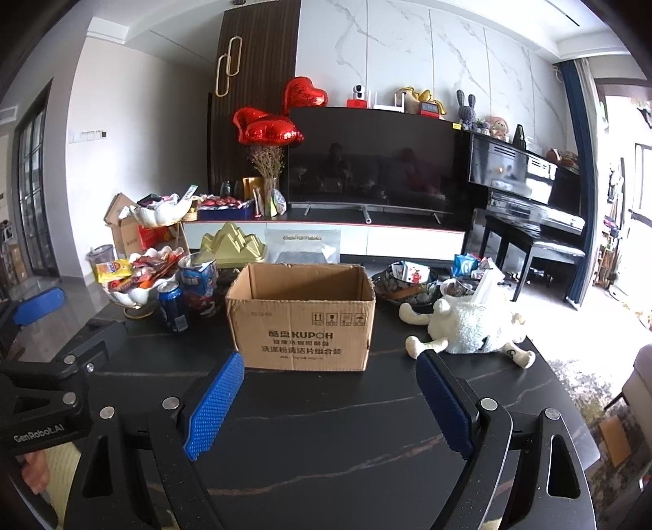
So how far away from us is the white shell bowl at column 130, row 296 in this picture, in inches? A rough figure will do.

18

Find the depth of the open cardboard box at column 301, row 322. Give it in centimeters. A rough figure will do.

38

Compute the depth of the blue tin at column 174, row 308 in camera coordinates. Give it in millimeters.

469

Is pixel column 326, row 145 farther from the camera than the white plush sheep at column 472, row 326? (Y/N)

Y

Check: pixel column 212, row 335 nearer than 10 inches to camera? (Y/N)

N

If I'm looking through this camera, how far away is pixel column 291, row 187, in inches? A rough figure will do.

67

